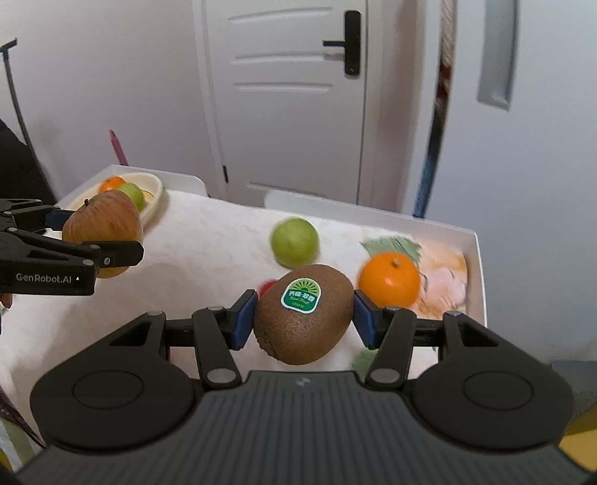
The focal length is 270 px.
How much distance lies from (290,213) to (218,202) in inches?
4.56

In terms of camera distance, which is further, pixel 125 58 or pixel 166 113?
pixel 166 113

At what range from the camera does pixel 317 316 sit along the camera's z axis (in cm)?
11.8

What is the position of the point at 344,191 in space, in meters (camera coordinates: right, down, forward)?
(0.211, -0.185, 1.335)

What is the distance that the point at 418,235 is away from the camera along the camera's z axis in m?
0.31

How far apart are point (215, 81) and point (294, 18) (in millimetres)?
514

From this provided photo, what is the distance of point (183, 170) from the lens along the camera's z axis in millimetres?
1297

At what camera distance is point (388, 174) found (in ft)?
3.90

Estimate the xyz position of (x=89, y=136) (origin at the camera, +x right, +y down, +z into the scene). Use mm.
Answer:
(-762, -336, 745)

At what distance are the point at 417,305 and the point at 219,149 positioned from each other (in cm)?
141.7

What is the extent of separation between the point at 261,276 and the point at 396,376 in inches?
9.66

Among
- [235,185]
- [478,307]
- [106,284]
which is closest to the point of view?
[478,307]

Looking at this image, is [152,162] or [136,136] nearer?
[136,136]

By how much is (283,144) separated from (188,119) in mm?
496

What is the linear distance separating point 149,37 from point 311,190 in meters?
1.08

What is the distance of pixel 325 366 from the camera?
21.1 centimetres

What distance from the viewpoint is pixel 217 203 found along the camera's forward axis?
0.40m

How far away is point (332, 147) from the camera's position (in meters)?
1.21

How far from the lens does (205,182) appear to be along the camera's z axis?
1484 mm

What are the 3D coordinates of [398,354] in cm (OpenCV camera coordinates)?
(2.6, 3.3, 6.6)

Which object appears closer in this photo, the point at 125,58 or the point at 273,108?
the point at 125,58

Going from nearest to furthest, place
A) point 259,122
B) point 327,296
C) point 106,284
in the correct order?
point 327,296 < point 106,284 < point 259,122

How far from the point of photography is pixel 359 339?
0.756 feet
